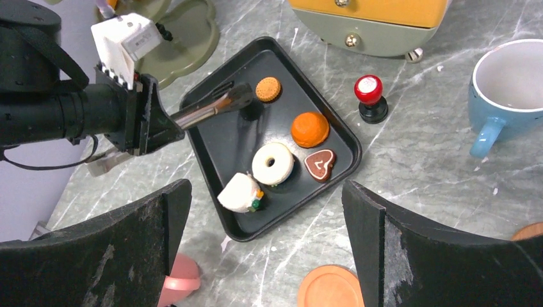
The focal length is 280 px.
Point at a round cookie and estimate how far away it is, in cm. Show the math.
Pixel: (268, 89)
Opposite edges: (258, 99), (278, 79)
Size in the image = √((278 - 258)² + (99 - 79)²) = 28 px
Actual size ≈ 5.0 cm
Distance from the camera = focal length · actual size / size in the image = 280 · 5.0 / 28 = 50.0 cm
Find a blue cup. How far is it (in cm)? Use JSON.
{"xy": [512, 125], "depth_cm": 27.6}
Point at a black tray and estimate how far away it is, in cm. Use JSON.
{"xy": [221, 150], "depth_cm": 51.6}
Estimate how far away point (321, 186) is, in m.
0.413
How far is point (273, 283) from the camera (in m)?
0.390
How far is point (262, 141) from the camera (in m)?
0.486
